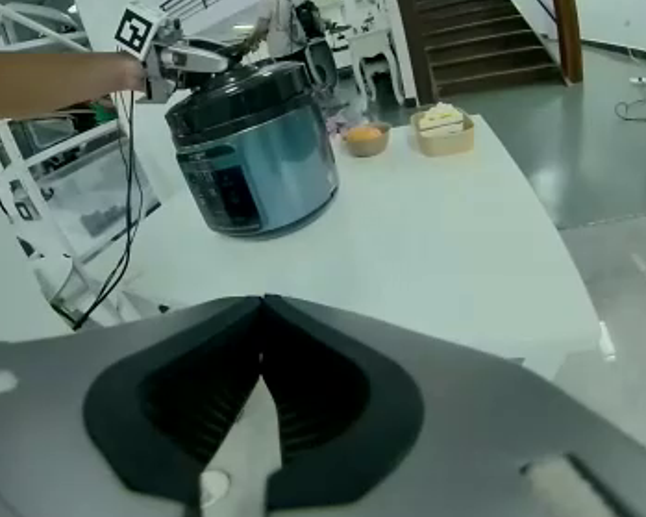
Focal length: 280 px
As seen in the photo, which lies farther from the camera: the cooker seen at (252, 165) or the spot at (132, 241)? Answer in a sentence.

The spot at (132, 241) is farther.

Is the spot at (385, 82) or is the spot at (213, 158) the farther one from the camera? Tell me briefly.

Probably the spot at (385, 82).

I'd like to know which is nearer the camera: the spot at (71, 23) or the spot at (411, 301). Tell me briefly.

The spot at (411, 301).

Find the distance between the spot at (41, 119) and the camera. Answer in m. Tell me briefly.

Roughly 0.629 metres from the viewpoint.

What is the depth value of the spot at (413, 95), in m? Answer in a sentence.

It's about 2.231 metres away.

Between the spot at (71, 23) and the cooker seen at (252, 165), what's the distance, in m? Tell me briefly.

Approximately 1.367 metres.

